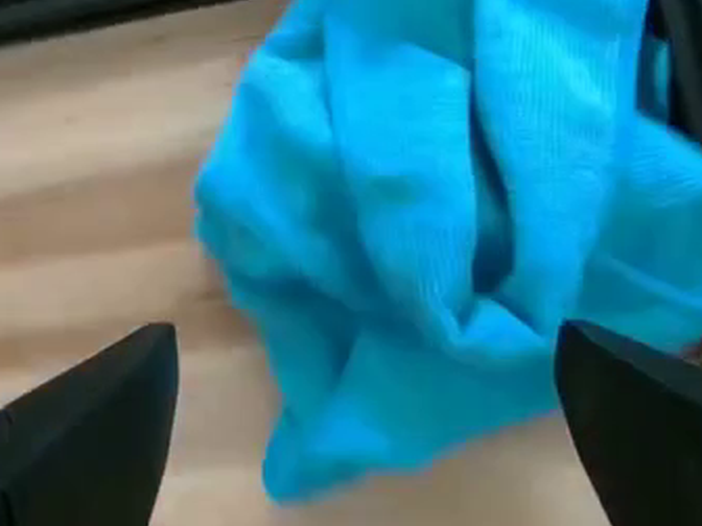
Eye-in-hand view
Lateral offset direction of the blue towel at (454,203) relative to the TCP: left or right? -> Right.
How much distance separates the camera from the blue towel? Roughly is fine. -> 22 centimeters.
